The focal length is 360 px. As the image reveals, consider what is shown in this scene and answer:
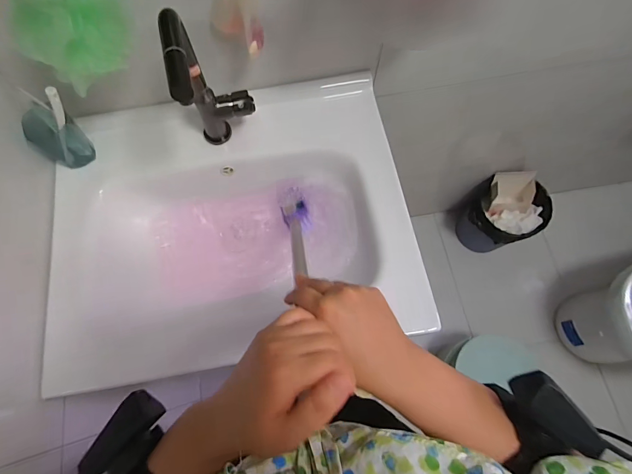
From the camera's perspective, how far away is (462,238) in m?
1.596

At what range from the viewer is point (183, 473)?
25.3 centimetres

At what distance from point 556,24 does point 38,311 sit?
173.5 cm

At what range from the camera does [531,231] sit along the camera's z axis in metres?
1.326

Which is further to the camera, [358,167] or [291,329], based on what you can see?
[358,167]

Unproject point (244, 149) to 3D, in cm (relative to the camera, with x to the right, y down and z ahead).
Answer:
(-14.3, -17.3, 69.7)

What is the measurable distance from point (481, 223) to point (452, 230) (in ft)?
1.006

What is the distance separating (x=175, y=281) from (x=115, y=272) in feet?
0.368

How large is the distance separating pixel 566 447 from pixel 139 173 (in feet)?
2.339

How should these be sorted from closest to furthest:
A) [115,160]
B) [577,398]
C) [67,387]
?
[67,387], [115,160], [577,398]

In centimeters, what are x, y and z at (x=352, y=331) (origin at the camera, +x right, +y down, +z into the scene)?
(2.8, 7.7, 29.3)

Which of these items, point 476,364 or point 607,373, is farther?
point 607,373

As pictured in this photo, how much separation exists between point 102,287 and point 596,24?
1.617 metres

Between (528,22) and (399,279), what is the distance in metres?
1.326

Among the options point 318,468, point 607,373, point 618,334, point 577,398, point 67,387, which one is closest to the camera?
point 318,468

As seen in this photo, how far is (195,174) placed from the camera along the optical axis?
0.703 m

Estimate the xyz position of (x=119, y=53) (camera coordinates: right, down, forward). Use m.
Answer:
(-0.264, -0.246, 0.460)

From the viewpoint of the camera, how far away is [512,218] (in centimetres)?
133.0

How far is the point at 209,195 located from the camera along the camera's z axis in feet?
2.356

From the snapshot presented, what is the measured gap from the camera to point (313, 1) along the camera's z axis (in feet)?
2.337

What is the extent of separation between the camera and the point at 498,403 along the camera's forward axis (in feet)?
1.017

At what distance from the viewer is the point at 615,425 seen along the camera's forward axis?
1493 millimetres

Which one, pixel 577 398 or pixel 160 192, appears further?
pixel 577 398
